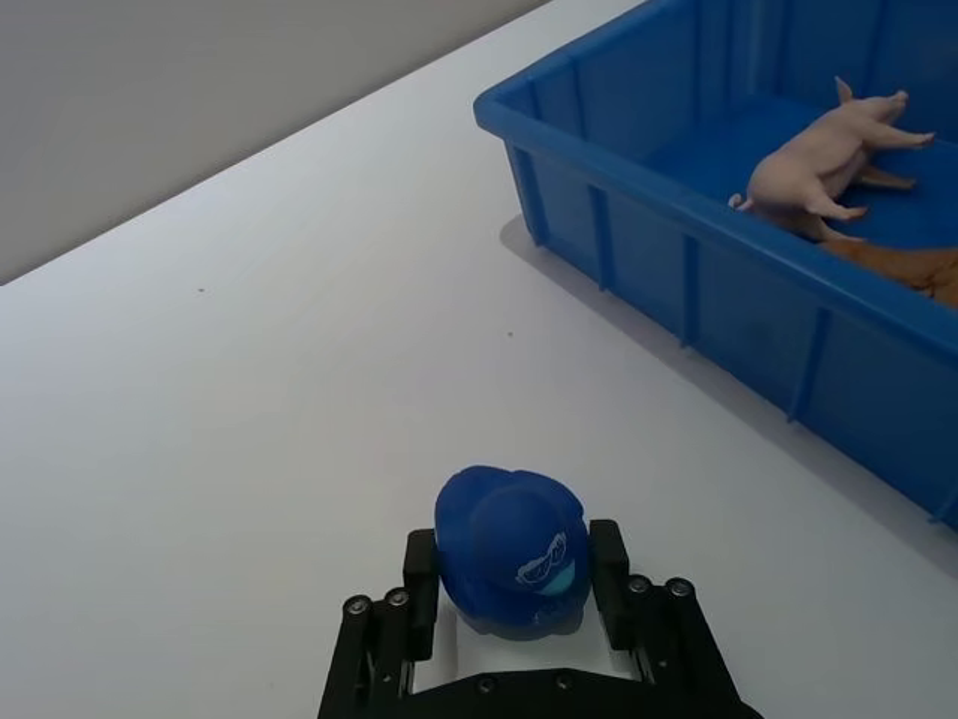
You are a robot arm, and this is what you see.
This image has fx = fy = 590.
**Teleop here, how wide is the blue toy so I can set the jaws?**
Approximately 0.042 m.

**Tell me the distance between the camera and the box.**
Approximately 0.190 m.

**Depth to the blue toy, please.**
Approximately 0.140 m.

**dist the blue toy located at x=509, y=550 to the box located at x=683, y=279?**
Approximately 0.104 m.

